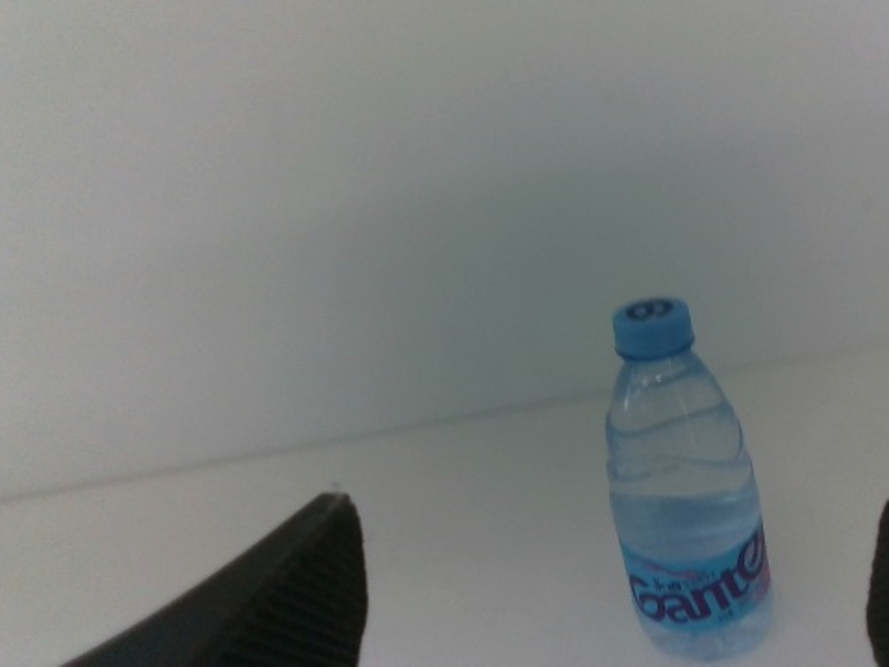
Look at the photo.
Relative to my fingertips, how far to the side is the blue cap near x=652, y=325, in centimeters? Right by 2.4 centimeters.
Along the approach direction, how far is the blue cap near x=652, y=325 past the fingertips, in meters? 0.204 meters.
